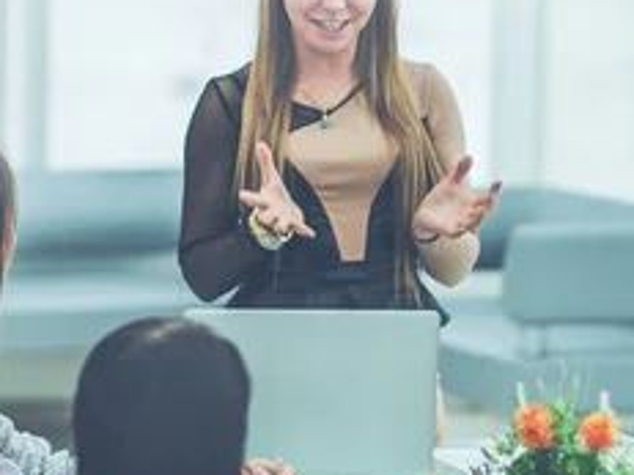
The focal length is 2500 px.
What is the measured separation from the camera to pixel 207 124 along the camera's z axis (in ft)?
12.8

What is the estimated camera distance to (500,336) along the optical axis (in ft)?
25.6

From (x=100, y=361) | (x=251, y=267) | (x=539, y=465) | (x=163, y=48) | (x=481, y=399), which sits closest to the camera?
(x=100, y=361)

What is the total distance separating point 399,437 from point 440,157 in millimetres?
728

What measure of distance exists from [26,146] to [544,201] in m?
2.07

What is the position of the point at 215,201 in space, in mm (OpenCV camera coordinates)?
(-157, -55, 3882)

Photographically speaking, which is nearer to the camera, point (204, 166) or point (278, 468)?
point (278, 468)

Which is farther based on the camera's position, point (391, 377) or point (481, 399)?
point (481, 399)

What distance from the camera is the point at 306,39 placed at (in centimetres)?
394

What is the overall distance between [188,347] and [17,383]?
6403 millimetres

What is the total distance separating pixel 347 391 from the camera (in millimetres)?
3372

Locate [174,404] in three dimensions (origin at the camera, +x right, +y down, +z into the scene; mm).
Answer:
(-142, 166, 2479)

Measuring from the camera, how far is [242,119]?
393 centimetres

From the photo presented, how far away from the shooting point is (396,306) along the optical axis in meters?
3.85

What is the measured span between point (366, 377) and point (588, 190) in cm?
604

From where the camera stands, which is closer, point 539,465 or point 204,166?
point 539,465

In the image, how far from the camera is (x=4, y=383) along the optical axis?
881cm

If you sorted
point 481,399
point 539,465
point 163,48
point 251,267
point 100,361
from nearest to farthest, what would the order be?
point 100,361 → point 539,465 → point 251,267 → point 481,399 → point 163,48

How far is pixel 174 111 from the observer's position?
9577mm

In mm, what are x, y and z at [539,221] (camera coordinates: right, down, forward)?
(764, -57, 8575)

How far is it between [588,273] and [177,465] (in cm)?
498

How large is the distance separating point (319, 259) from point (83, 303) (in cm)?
418

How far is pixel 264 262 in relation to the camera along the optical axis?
152 inches
